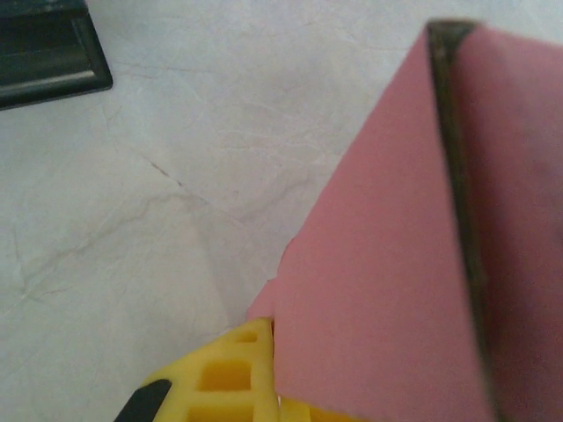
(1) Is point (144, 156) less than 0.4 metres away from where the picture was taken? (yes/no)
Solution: yes
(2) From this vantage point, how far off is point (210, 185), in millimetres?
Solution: about 154 millimetres
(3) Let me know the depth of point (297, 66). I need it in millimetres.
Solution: about 190 millimetres
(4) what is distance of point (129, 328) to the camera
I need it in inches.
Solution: about 5.0 inches
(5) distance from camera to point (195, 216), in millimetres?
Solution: about 147 millimetres
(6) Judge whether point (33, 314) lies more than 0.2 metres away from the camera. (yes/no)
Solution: no
